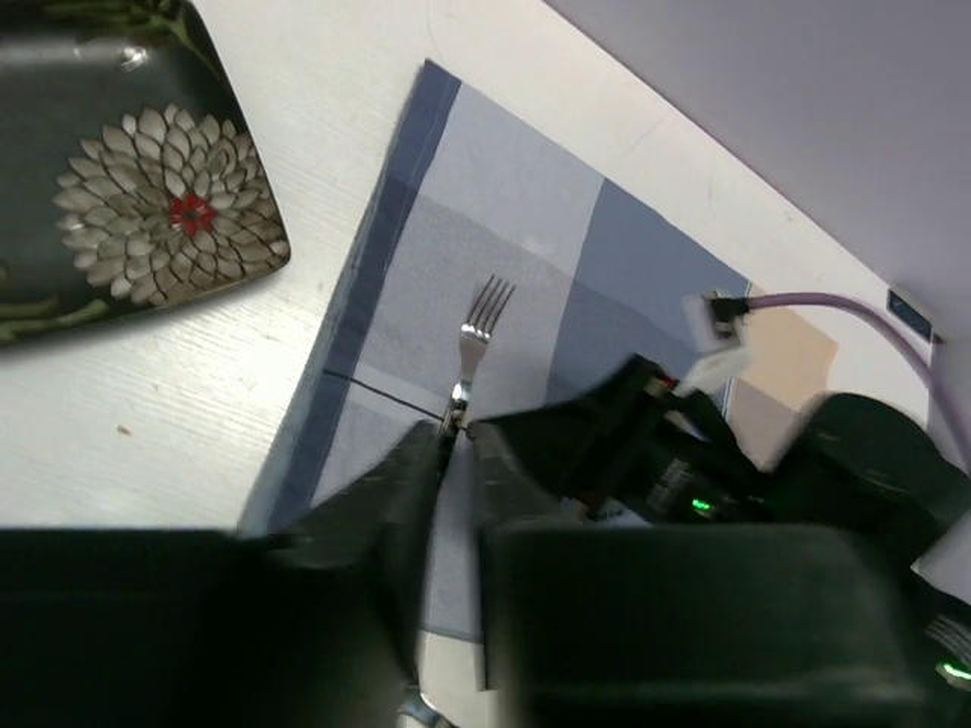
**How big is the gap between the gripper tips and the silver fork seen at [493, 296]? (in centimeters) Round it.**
about 34 centimeters

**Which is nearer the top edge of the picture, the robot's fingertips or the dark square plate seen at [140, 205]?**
the dark square plate seen at [140, 205]

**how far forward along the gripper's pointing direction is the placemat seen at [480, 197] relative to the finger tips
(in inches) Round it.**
about 13 inches

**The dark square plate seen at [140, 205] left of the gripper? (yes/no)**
yes

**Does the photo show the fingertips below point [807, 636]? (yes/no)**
no

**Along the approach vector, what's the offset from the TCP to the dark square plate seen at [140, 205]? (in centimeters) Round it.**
about 22 centimeters

